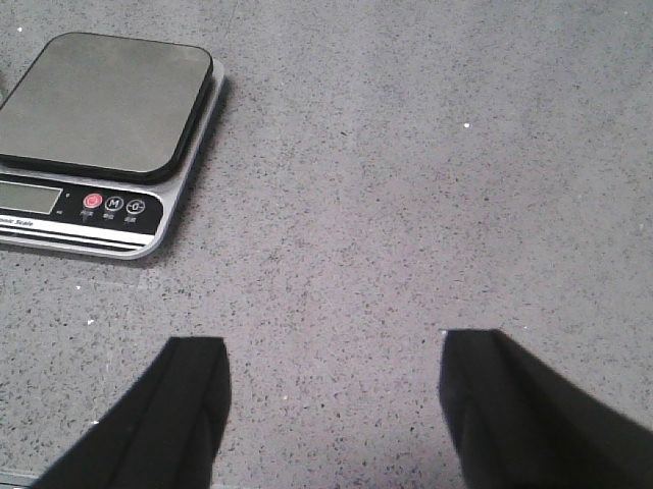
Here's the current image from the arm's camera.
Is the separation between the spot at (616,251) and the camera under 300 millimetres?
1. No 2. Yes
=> 1. No
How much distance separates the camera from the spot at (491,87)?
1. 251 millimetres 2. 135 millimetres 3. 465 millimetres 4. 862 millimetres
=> 3. 465 millimetres
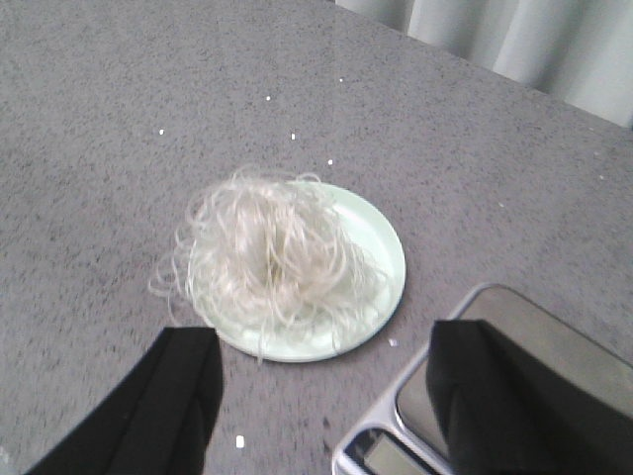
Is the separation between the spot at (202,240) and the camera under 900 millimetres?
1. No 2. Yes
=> 2. Yes
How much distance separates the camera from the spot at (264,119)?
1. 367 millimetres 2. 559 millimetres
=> 2. 559 millimetres
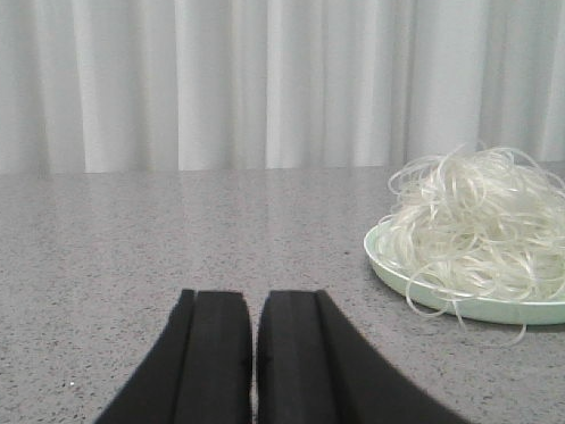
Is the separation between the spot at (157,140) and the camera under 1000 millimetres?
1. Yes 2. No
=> 1. Yes
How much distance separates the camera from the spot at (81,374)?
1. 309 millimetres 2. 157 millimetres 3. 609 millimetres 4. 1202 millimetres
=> 1. 309 millimetres
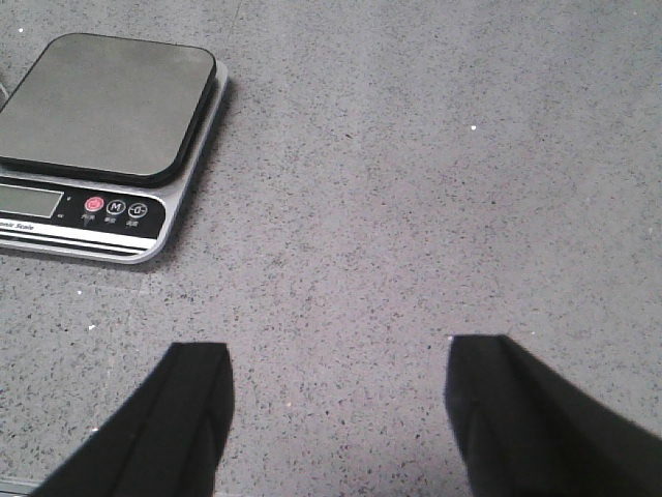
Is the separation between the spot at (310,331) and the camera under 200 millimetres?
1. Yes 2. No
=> 2. No
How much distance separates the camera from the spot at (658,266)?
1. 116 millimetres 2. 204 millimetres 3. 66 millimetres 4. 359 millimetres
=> 4. 359 millimetres
